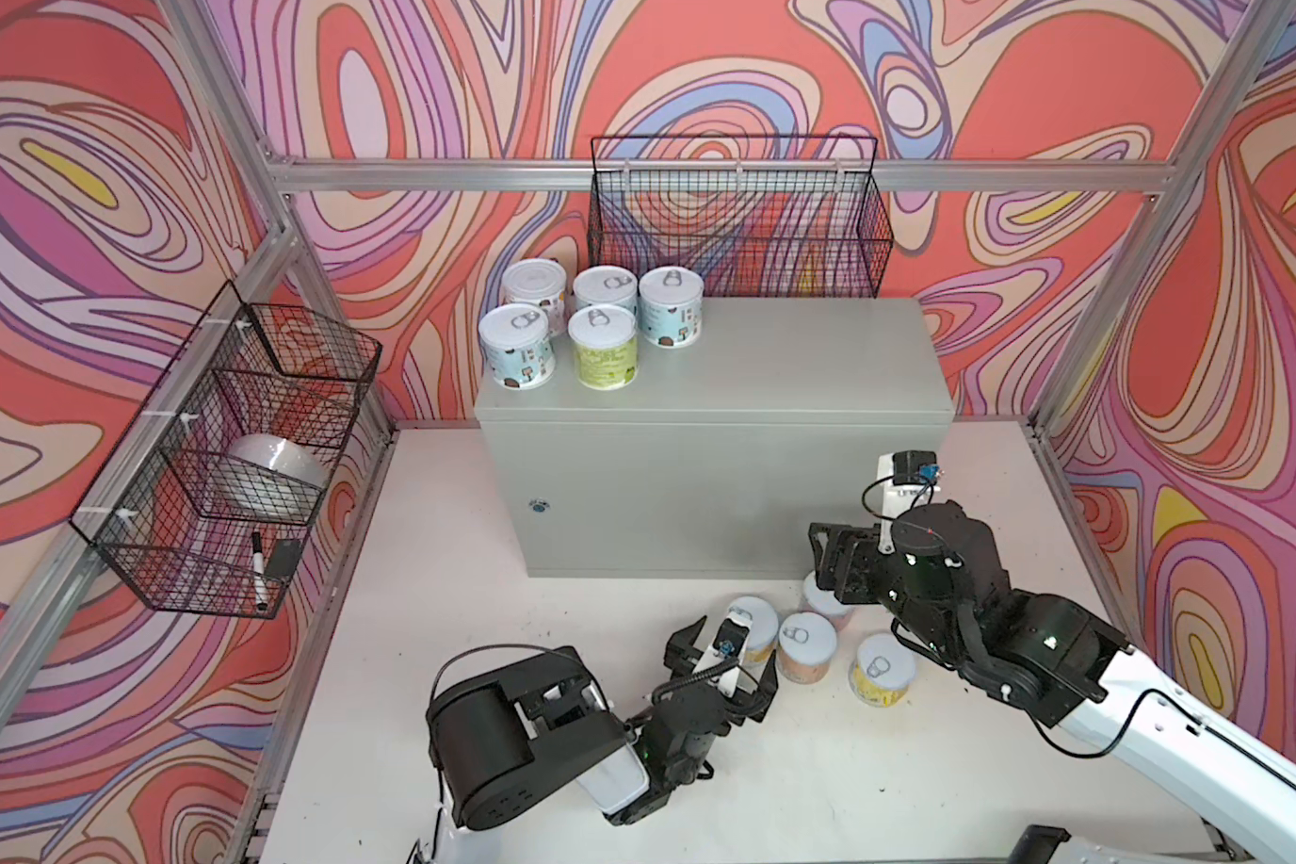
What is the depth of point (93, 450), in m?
0.66
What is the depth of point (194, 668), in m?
0.79
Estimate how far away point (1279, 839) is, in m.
0.41
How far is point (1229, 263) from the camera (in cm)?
85.2
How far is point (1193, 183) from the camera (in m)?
0.92
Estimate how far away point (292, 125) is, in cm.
87.8
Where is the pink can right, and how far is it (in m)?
(817, 598), 0.950 m
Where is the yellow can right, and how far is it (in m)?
(882, 672), 0.879 m
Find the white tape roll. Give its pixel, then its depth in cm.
(265, 473), 70.7 cm
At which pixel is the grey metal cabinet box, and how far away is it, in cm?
(796, 392), 78.5 cm
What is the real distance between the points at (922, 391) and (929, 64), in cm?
42.0
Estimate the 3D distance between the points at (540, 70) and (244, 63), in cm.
34.7
